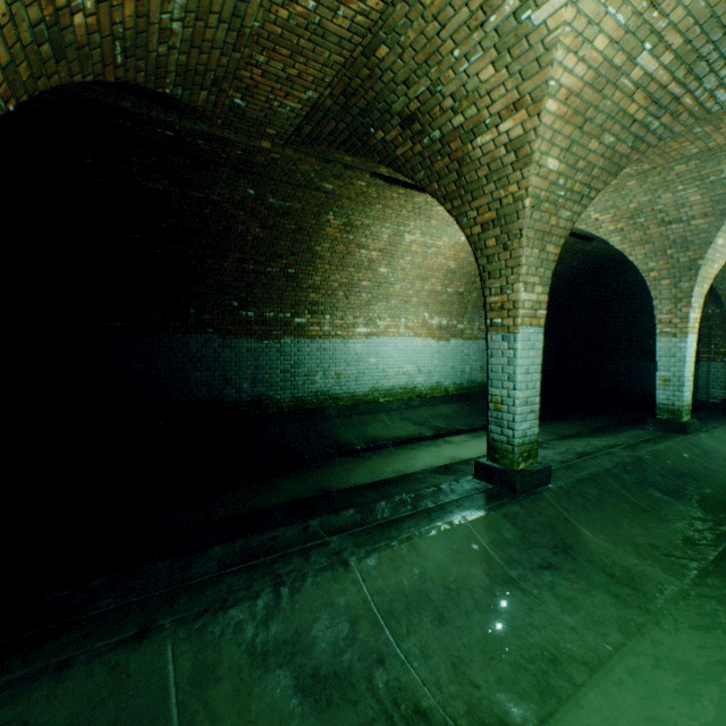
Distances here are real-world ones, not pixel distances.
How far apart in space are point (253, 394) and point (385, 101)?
5614mm

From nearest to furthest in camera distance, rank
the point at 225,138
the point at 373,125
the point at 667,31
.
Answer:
the point at 667,31 → the point at 373,125 → the point at 225,138

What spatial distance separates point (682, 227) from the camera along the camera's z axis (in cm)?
624

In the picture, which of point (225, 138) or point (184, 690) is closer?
point (184, 690)

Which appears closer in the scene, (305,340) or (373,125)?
(373,125)

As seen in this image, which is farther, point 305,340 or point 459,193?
point 305,340

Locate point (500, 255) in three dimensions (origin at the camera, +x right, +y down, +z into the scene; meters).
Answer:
(1.57, -1.22, 4.13)

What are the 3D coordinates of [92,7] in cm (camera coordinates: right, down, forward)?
(-170, -224, 229)

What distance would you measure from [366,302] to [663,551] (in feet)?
22.3

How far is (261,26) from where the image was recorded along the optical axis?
10.1 feet

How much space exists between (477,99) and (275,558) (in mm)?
4378

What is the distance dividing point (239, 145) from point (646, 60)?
171 inches

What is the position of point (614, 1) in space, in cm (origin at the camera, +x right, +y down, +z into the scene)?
(180, -259, 260)

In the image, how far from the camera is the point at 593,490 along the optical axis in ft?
14.5

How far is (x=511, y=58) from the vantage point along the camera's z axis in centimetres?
296

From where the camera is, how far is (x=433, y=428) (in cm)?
876

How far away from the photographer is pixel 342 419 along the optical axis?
8367 mm

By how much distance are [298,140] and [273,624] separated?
17.0ft

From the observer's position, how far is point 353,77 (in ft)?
11.9

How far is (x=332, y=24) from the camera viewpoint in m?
3.06

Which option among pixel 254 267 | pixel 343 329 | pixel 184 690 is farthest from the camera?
pixel 343 329

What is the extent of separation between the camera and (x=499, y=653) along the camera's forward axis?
2359mm

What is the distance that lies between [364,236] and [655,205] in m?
5.18
